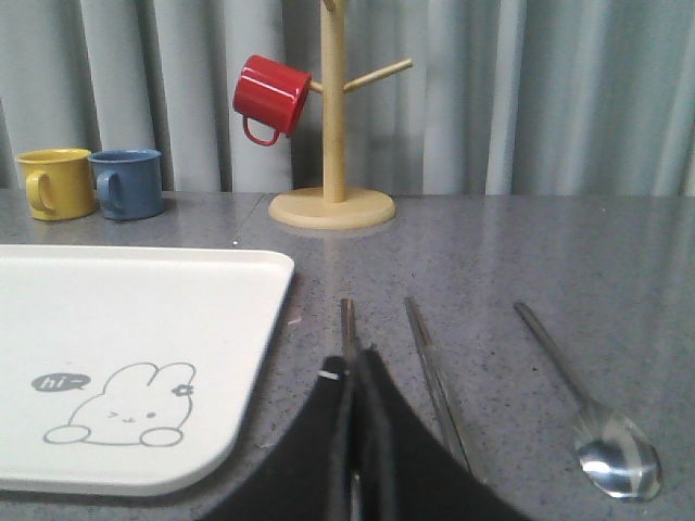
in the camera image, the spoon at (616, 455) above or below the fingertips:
below
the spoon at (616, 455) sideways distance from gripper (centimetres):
right: 12
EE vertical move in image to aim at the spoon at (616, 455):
down
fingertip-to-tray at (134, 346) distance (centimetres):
27
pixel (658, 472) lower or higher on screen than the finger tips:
lower
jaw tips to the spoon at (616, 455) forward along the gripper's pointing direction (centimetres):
10
